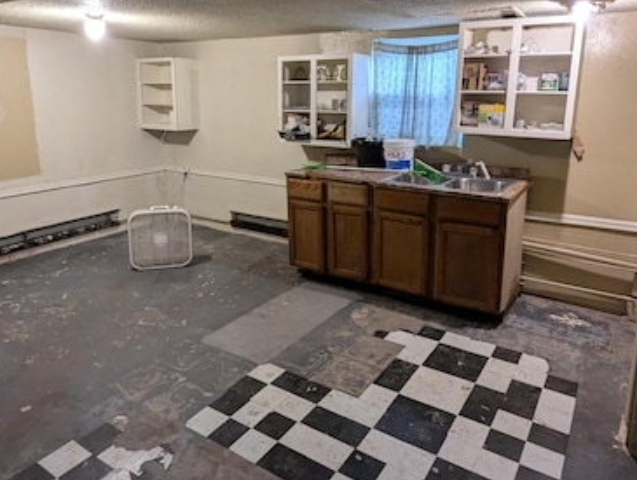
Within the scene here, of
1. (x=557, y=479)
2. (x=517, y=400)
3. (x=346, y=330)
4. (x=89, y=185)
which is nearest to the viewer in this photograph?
(x=557, y=479)

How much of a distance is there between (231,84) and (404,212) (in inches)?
101

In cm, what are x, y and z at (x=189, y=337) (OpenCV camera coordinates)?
(-81, 58, 301)

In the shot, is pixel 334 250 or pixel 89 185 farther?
pixel 89 185

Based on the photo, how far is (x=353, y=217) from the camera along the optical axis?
3.58 m

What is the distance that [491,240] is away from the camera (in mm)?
3038

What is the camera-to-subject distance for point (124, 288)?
3.68 metres

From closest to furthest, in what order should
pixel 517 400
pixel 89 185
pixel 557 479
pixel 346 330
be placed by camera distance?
pixel 557 479
pixel 517 400
pixel 346 330
pixel 89 185

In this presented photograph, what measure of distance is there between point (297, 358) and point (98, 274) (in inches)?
82.1

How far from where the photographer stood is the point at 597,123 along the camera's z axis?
3.20m

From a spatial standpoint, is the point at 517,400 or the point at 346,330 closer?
the point at 517,400

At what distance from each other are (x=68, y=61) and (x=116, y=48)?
1.83ft

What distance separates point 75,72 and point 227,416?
12.4 feet

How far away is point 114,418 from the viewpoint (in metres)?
2.33

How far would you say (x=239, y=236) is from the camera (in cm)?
500

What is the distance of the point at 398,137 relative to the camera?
4.08 m

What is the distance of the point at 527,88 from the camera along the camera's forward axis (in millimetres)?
3209

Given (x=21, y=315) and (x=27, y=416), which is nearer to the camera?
(x=27, y=416)

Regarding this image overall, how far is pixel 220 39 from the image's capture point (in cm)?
464

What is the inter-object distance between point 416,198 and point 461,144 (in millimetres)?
856

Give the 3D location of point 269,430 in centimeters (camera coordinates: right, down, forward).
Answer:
(-23, 84, 226)

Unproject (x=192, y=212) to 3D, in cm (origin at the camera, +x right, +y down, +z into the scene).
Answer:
(-151, -37, 555)

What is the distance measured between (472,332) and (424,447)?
1.14 meters
